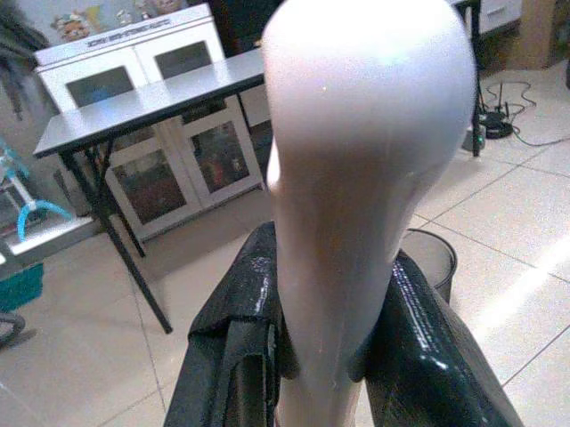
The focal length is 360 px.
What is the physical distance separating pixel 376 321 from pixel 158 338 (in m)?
1.148

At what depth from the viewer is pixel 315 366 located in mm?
68

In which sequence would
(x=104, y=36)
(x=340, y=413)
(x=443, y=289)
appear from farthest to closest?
1. (x=104, y=36)
2. (x=443, y=289)
3. (x=340, y=413)

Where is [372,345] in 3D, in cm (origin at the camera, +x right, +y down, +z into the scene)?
(1.6, 2.5, 6.8)

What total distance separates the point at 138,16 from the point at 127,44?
282 millimetres

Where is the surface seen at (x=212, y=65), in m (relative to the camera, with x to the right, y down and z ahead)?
(-0.281, -0.552, 1.350)

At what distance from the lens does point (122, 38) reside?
1258 millimetres

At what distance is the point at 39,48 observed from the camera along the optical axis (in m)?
1.344

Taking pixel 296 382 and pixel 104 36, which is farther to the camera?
pixel 104 36

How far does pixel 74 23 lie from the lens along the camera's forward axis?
1356 mm

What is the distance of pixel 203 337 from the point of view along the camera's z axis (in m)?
0.065

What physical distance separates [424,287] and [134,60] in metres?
1.467

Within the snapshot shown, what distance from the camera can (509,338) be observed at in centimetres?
83.5

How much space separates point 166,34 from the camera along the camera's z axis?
1312 mm

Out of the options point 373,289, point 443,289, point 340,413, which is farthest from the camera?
point 443,289

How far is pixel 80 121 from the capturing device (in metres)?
1.014

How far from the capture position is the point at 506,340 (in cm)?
83.3

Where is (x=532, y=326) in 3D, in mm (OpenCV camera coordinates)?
(570, 263, 845)

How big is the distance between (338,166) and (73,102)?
1.476 meters

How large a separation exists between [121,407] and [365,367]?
1.056 meters

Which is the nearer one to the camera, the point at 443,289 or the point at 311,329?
the point at 311,329

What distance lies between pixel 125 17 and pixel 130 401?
138.6cm

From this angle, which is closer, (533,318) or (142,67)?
(533,318)
